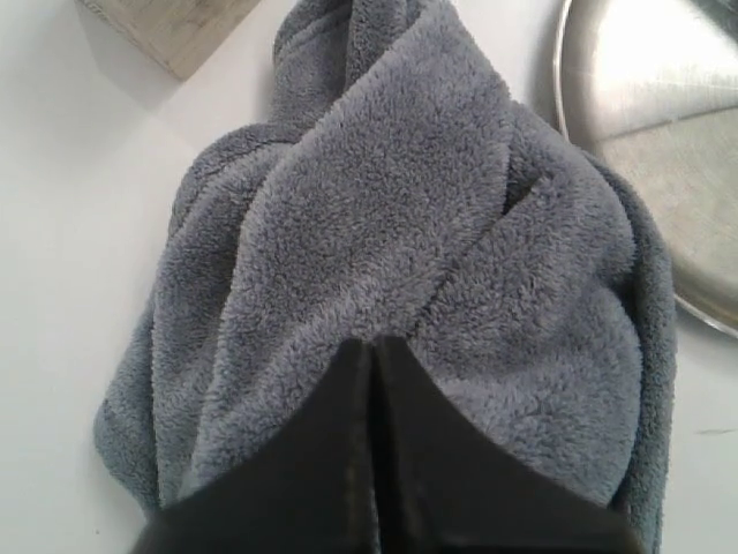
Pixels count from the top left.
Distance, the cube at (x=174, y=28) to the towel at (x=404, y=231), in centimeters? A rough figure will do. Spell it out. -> Fifteen centimetres.
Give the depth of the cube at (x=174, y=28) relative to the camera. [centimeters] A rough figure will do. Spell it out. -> Twenty-six centimetres.
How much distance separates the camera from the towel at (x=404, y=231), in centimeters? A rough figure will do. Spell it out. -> Twenty centimetres.
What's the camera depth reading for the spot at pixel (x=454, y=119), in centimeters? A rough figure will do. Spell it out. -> Twenty-one centimetres.
